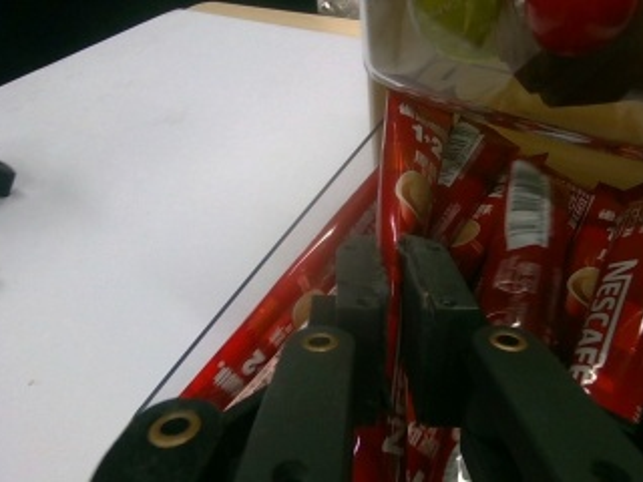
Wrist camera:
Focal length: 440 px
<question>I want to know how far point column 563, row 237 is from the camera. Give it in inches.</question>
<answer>5.2 inches</answer>
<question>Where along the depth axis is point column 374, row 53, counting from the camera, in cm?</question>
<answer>12.1 centimeters</answer>
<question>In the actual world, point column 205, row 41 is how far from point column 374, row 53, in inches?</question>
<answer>15.0 inches</answer>
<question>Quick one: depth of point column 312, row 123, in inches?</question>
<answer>12.4 inches</answer>
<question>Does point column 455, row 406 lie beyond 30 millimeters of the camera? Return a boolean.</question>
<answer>true</answer>
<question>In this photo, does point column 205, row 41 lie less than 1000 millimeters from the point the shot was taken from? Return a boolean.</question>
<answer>true</answer>
